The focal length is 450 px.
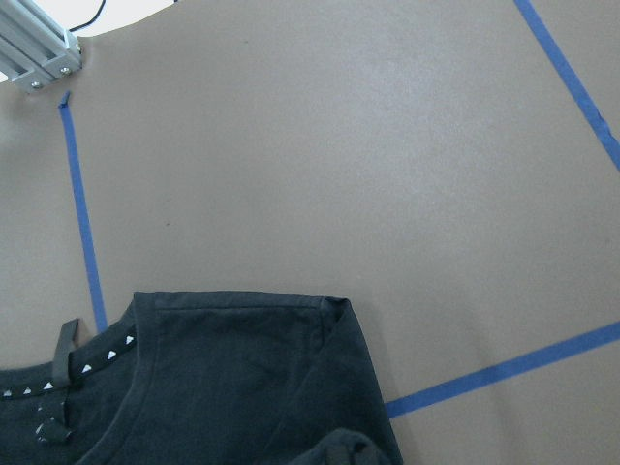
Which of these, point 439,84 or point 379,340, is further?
point 439,84

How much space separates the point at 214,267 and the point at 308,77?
0.573 feet

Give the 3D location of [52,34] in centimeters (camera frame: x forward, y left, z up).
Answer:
(39.2, 22.7, 17.3)

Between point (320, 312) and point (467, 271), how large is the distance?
10.4 cm

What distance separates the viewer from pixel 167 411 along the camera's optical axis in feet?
1.06

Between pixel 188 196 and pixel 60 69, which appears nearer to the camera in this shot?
pixel 188 196

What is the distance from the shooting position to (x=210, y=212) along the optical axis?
14.18 inches

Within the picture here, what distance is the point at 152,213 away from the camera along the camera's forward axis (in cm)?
37.2

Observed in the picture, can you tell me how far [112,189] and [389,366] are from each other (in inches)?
10.70

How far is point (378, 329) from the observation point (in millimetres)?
307

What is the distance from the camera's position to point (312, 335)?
0.31 metres

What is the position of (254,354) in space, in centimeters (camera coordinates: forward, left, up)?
(32.1, 4.1, -8.8)

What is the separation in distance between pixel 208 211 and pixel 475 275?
0.21 m

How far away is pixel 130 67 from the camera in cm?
41.9

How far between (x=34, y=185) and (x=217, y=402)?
0.26m

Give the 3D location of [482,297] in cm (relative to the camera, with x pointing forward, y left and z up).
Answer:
(29.7, -11.4, -4.4)

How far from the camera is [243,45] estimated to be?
0.40 meters

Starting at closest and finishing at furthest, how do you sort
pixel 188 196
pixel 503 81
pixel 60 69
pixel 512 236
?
pixel 512 236, pixel 503 81, pixel 188 196, pixel 60 69

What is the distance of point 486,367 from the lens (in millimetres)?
285

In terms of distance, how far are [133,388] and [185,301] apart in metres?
0.07

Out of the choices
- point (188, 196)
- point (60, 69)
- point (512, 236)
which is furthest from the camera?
point (60, 69)

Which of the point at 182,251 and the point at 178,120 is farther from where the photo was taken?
the point at 178,120

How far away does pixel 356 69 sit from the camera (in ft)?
1.19
